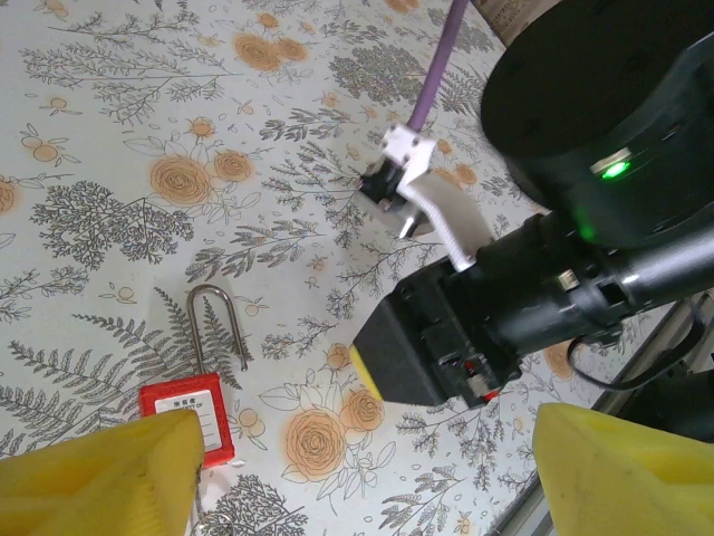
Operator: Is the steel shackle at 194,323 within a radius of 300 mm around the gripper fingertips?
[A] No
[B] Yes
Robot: [B]
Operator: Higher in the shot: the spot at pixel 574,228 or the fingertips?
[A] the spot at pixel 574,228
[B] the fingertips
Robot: [A]
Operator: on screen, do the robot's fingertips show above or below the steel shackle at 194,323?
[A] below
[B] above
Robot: [A]
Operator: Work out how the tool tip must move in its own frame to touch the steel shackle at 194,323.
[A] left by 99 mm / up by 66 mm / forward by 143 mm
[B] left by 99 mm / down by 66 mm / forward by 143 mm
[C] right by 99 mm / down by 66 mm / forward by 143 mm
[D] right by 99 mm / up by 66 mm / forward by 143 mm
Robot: [B]
